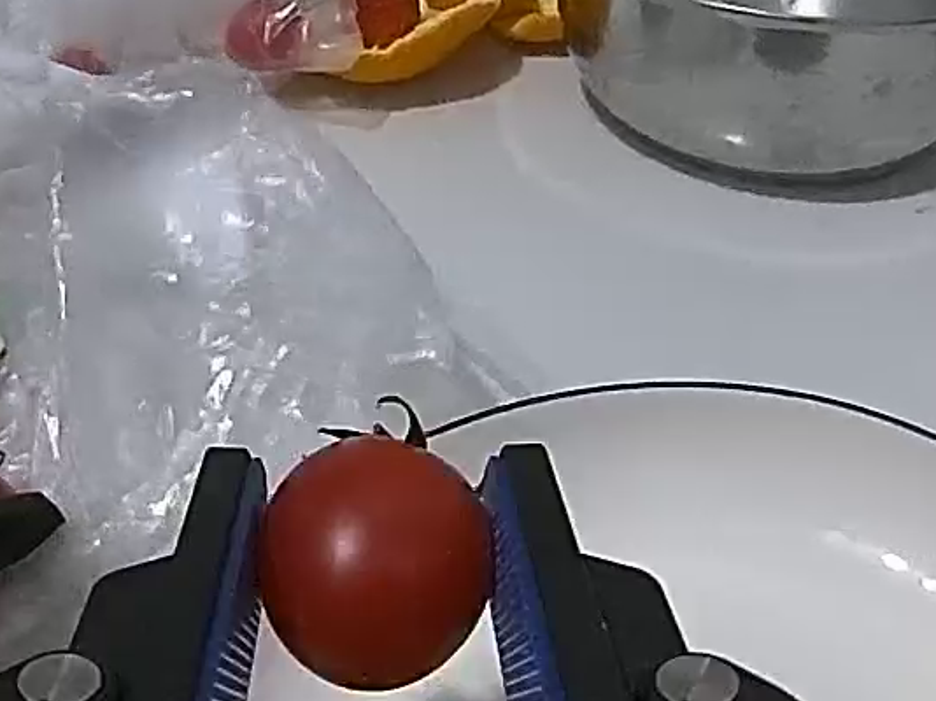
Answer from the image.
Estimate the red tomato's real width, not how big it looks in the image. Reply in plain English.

The red tomato is approximately 1.0 in in width.

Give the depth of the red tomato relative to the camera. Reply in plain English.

The red tomato appears at a camera distance of 4.1 in.

